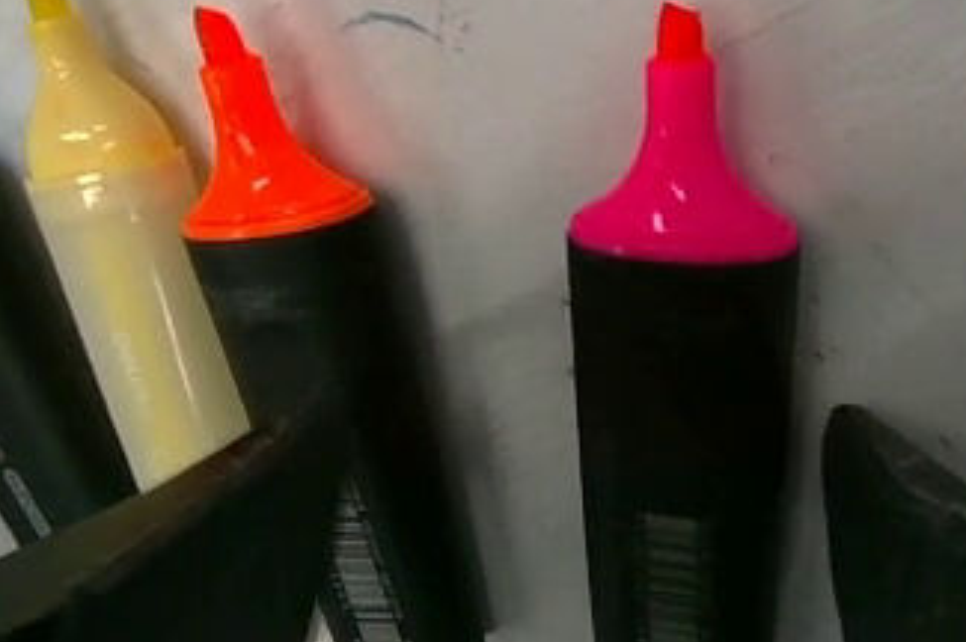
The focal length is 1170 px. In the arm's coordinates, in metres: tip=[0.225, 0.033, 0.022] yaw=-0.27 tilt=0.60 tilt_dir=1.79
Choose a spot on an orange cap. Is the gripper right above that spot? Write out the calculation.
Orange cap: at (268, 188)
Going straight down, the gripper lands at: (581, 431)
Error right in the image ~ -0.039 m
Error up in the image ~ 0.030 m
Image right, in the arm's axes = (cos(yaw), sin(yaw)) = (cos(-0.27), sin(-0.27)) = (0.964, -0.267)
Image up, in the arm's axes = (-sin(yaw), cos(yaw)) = (0.267, 0.964)
Move = error right * image right + error up * image up = -0.039 * (0.964, -0.267) + 0.030 * (0.267, 0.964) = (-0.030, 0.039) m
Goal = tip + move = (0.225, 0.033) + (-0.030, 0.039) = (0.195, 0.072) m
Distance to move = sqrt((-0.030)**2 + 0.039**2) = 0.049 m
Lined up (within 0.02 m)? 0.049 >= 0.02, so no
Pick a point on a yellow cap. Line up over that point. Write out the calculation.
Yellow cap: at (90, 123)
Going straight down, the gripper lands at: (581, 431)
Error right in the image ~ -0.067 m
Error up in the image ~ 0.035 m
Image right, in the arm's axes = (cos(yaw), sin(yaw)) = (cos(-0.27), sin(-0.27)) = (0.964, -0.267)
Image up, in the arm's axes = (-sin(yaw), cos(yaw)) = (0.267, 0.964)
Move = error right * image right + error up * image up = -0.067 * (0.964, -0.267) + 0.035 * (0.267, 0.964) = (-0.055, 0.052) m
Goal = tip + move = (0.225, 0.033) + (-0.055, 0.052) = (0.170, 0.085) m
Distance to move = sqrt((-0.055)**2 + 0.052**2) = 0.076 m
Lined up before the move (within 0.02 m)? 0.076 >= 0.02, so no
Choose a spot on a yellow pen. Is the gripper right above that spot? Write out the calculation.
Yellow pen: at (111, 182)
Going straight down, the gripper lands at: (581, 431)
Error right in the image ~ -0.065 m
Error up in the image ~ 0.028 m
Image right, in the arm's axes = (cos(yaw), sin(yaw)) = (cos(-0.27), sin(-0.27)) = (0.964, -0.267)
Image up, in the arm's axes = (-sin(yaw), cos(yaw)) = (0.267, 0.964)
Move = error right * image right + error up * image up = -0.065 * (0.964, -0.267) + 0.028 * (0.267, 0.964) = (-0.055, 0.044) m
Goal = tip + move = (0.225, 0.033) + (-0.055, 0.044) = (0.170, 0.077) m
Distance to move = sqrt((-0.055)**2 + 0.044**2) = 0.070 m
Lined up (within 0.02 m)? 0.070 >= 0.02, so no
